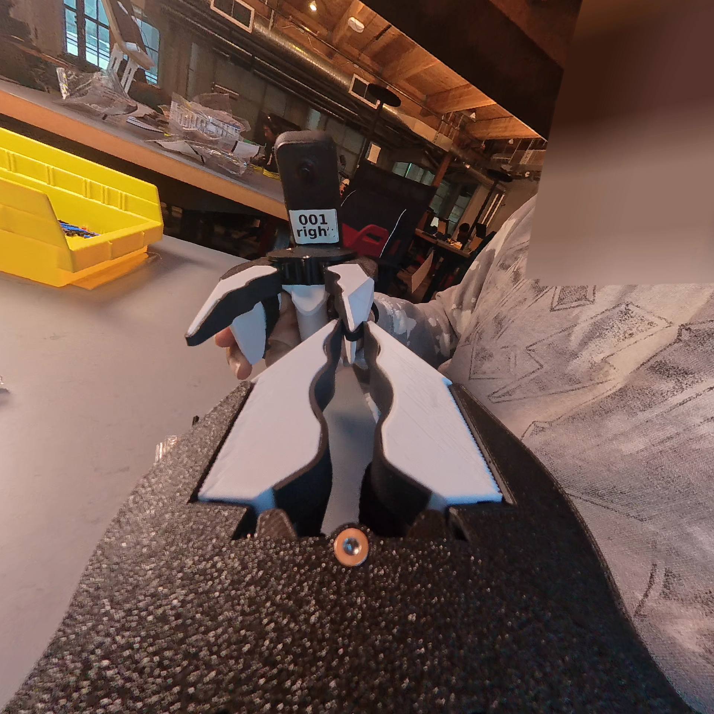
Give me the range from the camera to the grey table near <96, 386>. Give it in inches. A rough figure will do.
Estimated at 10 in.
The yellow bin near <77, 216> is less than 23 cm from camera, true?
No.
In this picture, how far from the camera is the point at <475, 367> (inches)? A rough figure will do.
It's about 11 in away.
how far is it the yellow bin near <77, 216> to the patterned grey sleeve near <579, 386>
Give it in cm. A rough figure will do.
Roughly 67 cm.
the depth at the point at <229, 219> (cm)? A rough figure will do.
Somewhere near 294 cm.
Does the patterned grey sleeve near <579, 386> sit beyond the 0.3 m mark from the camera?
No.
